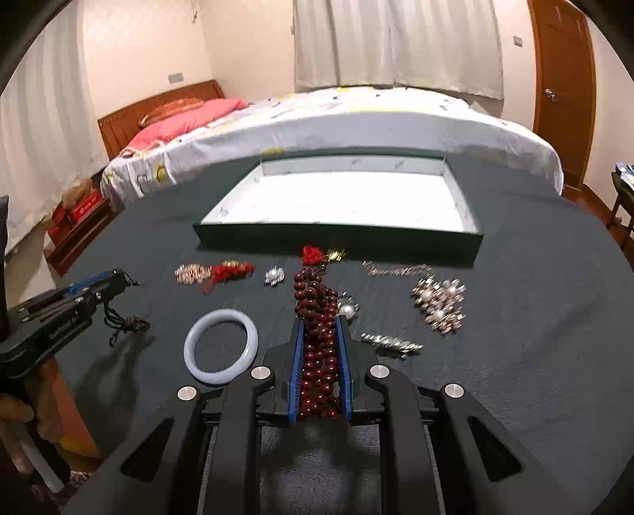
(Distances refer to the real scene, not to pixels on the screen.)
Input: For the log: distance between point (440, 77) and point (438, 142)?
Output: 1.405 metres
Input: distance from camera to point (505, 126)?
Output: 0.425 metres
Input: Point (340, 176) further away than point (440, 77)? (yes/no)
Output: no
